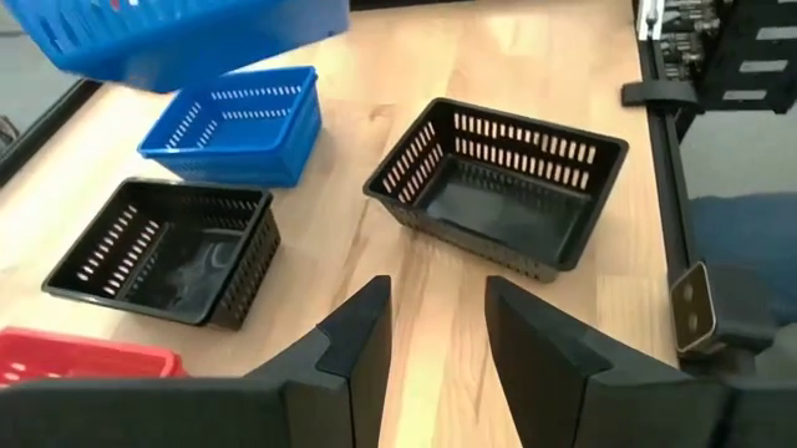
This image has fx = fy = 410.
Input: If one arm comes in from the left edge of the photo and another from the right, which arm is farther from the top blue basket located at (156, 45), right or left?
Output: right
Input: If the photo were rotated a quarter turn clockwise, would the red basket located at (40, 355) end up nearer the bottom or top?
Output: top
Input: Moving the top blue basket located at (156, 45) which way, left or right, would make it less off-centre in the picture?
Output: right
